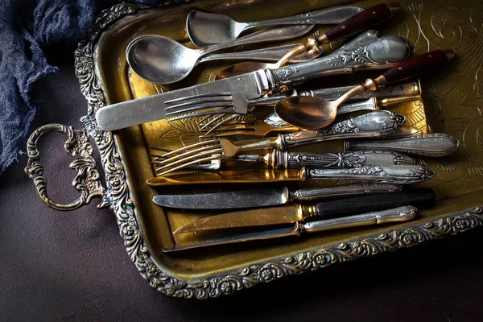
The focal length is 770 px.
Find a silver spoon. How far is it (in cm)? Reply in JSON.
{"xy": [185, 59], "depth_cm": 60.2}
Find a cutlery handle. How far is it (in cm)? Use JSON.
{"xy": [345, 61], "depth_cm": 59.2}
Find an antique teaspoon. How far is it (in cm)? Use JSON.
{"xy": [327, 37], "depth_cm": 59.9}
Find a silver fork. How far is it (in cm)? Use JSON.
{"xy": [245, 106], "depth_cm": 57.4}
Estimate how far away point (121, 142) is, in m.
0.574
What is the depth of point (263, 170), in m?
0.574
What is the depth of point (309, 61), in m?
0.592
